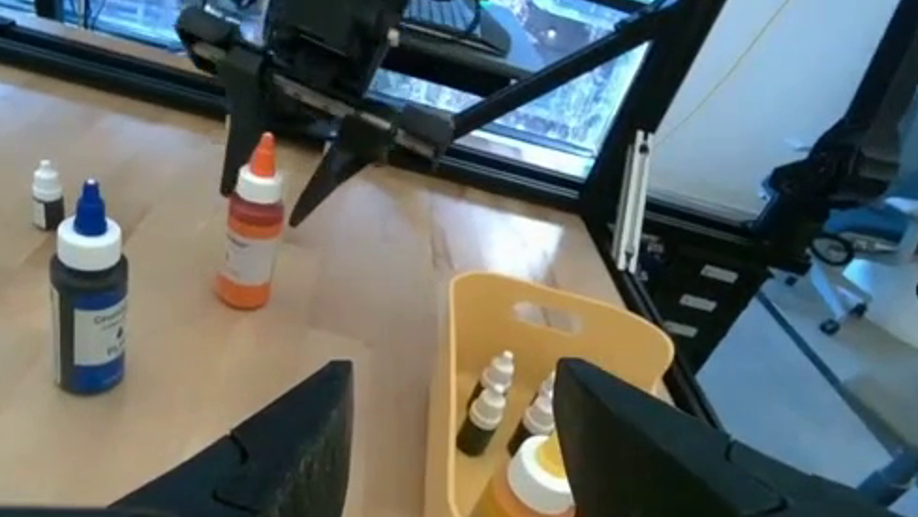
1. If the robot collected items in top-down order as shown in the photo, which of the smaller bottle near (47,188) or the blue bottle near (89,266) would be collected later?
The blue bottle
2. Is it accurate to tell a viewer of this photo that the blue bottle near (89,266) sits on the left side of the red-labelled bottle near (256,200)?
Yes
3. Nudge the red-labelled bottle near (256,200) a little leftward in the picture: are the blue bottle near (89,266) and the red-labelled bottle near (256,200) then closer together or further apart?
Closer together
